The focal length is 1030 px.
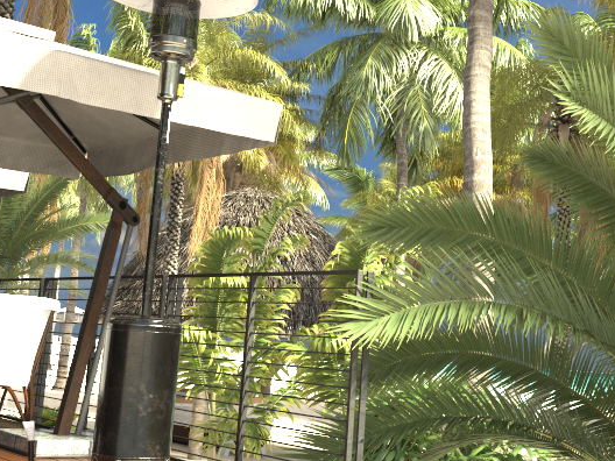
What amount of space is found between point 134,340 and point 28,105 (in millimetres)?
2132

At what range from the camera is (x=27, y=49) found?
14.9 ft

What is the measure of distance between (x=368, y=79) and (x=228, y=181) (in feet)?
17.6

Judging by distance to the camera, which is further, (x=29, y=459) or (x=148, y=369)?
(x=29, y=459)

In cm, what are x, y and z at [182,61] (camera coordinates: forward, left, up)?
(444, 54, 73)

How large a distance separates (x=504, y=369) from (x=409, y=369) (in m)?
0.62

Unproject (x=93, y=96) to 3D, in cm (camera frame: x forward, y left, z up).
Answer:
(474, 97, 62)

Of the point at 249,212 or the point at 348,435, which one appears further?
the point at 249,212

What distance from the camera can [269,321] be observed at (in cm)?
1539

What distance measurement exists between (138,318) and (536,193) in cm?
1755

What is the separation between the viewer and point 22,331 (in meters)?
4.55

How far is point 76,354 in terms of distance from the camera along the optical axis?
5.91 metres

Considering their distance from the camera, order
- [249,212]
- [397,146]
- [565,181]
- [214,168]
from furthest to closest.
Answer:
[397,146]
[249,212]
[214,168]
[565,181]

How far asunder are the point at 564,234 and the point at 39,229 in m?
15.0

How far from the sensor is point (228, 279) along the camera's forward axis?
13.3 meters

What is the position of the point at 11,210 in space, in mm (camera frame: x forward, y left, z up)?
(20334, 5710, 415)

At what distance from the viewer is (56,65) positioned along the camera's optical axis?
4.63 metres

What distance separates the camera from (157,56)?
4.41 meters

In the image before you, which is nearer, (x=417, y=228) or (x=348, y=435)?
(x=348, y=435)

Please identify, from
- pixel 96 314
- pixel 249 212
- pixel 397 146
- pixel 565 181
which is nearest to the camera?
pixel 96 314

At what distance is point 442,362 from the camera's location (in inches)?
248

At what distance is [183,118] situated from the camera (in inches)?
197

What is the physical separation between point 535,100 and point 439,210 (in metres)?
15.1
